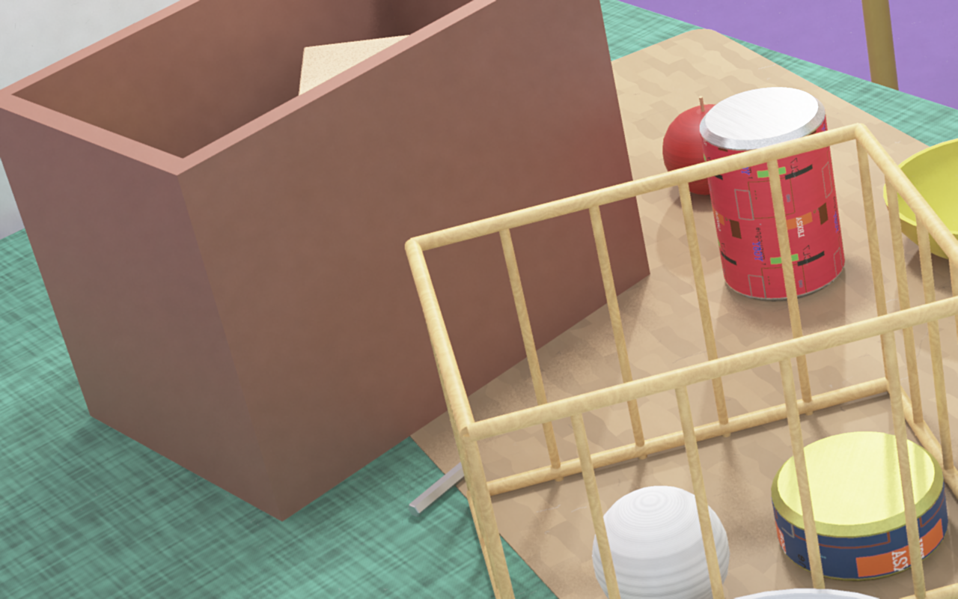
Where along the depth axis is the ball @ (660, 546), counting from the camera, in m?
1.02

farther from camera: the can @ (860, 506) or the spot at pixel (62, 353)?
spot at pixel (62, 353)

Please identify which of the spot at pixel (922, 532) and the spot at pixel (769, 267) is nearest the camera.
spot at pixel (922, 532)

